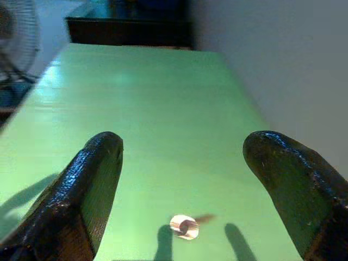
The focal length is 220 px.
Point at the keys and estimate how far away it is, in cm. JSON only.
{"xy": [184, 225], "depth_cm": 24.2}
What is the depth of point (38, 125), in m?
0.38
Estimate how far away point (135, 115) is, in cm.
40.2
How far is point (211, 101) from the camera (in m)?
0.43
